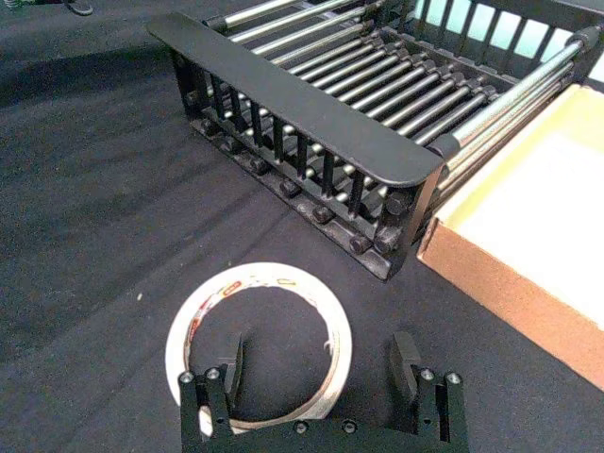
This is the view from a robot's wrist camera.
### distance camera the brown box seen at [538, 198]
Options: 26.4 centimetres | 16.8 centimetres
26.4 centimetres

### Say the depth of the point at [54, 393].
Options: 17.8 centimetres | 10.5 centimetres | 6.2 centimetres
17.8 centimetres

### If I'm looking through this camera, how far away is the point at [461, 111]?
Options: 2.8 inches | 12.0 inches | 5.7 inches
12.0 inches

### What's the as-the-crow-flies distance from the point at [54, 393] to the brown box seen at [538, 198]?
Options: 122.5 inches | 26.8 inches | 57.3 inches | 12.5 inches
12.5 inches

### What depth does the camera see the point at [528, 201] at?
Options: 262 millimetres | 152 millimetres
262 millimetres

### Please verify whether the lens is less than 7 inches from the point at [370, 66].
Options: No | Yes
No

